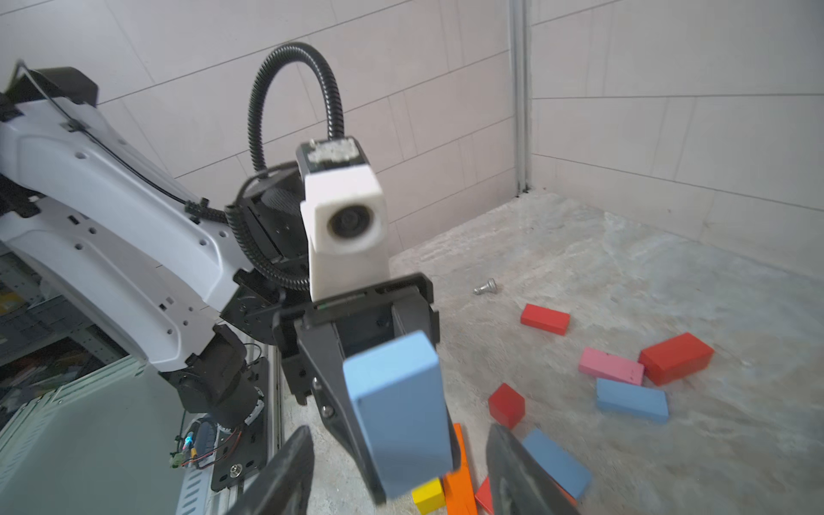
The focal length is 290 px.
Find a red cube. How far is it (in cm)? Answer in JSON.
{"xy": [507, 404], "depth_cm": 33.2}
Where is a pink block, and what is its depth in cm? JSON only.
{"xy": [605, 365], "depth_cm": 34.9}
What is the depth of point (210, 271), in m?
0.25
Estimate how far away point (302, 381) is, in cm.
18.4
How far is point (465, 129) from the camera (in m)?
0.71
